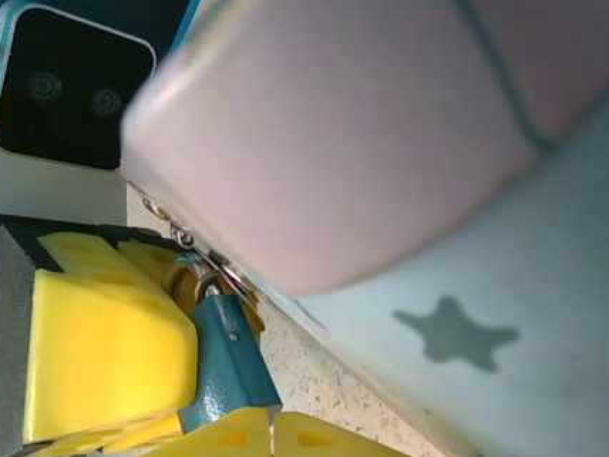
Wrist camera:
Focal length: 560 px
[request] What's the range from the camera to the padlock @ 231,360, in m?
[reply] Roughly 0.100 m
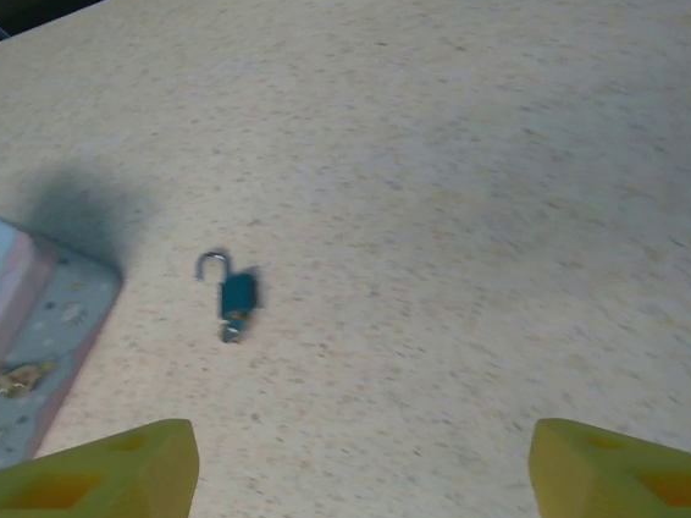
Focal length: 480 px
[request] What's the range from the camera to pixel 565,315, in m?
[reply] Roughly 0.243 m
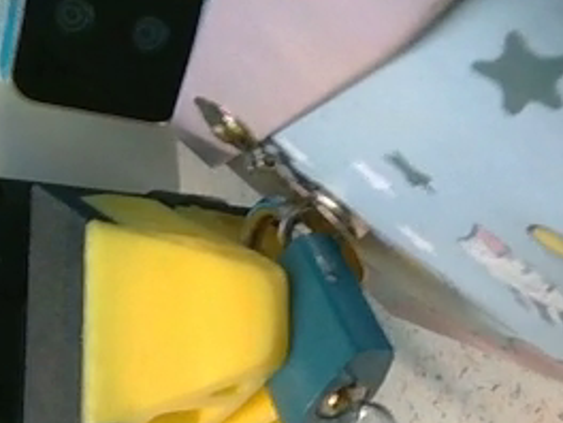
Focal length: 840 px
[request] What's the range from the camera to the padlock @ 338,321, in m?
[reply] Roughly 0.122 m
